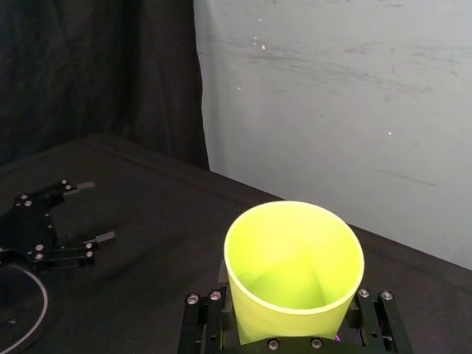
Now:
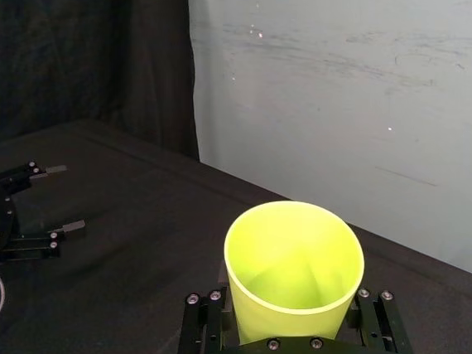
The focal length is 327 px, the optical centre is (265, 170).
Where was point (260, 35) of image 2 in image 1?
[263, 47]
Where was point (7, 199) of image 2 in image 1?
[46, 214]
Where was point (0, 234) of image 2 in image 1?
[43, 245]
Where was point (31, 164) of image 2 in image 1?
[64, 182]
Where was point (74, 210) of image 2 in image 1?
[97, 221]
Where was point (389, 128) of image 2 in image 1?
[389, 133]
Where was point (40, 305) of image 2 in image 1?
[75, 309]
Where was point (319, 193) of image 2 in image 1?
[324, 196]
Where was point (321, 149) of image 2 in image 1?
[325, 154]
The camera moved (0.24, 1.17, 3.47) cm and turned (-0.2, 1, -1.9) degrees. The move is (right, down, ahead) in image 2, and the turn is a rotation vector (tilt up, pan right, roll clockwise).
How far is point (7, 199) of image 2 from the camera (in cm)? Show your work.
In image 1: (46, 214)
Lens distortion: small
Without the rotation = (46, 214) rotated by (0.2, -1, 1.9) degrees = (36, 206)
Parallax in x = 36 - 7 = 29 px
Pixels from centre = 36 - 265 = -229 px
Depth = (focal length × move right - pixels from centre × move ahead) / parallax = (327 × 0.24 - (-229) × 3.47) / 29 = (78.48 - (-794.63)) / 29 = 873.11 / 29 = 30.1 cm
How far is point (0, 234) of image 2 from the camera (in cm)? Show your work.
In image 1: (43, 245)
Lens distortion: small
Without the rotation = (43, 245) rotated by (0.2, -1, 1.9) degrees = (32, 237)
Parallax in x = 32 - 0 = 32 px
Pixels from centre = 32 - 265 = -233 px
Depth = (focal length × move right - pixels from centre × move ahead) / parallax = (327 × 0.24 - (-233) × 3.47) / 32 = (78.48 - (-808.51)) / 32 = 886.99 / 32 = 27.7 cm
